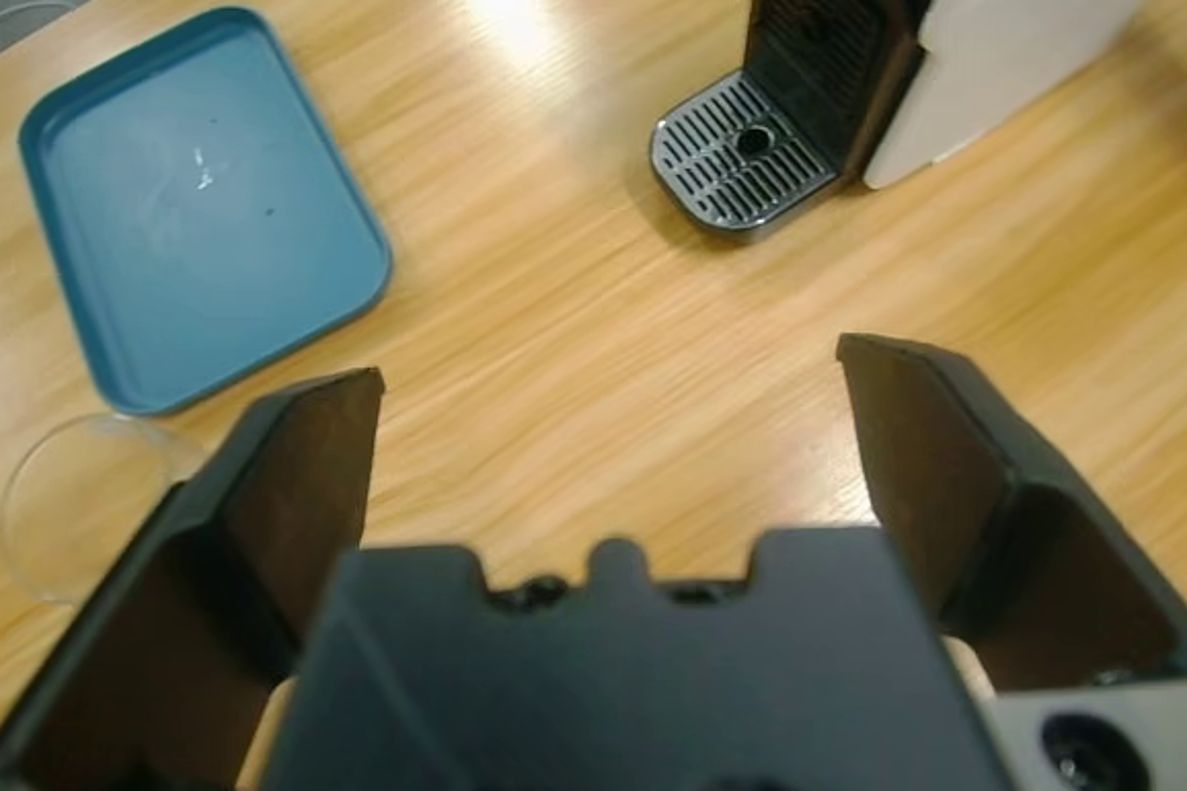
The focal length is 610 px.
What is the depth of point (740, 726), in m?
0.04
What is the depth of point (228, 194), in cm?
35.0
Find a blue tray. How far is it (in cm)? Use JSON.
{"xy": [212, 229], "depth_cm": 34.5}
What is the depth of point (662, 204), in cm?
33.8
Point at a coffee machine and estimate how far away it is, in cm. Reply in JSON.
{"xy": [923, 5], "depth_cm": 21.5}
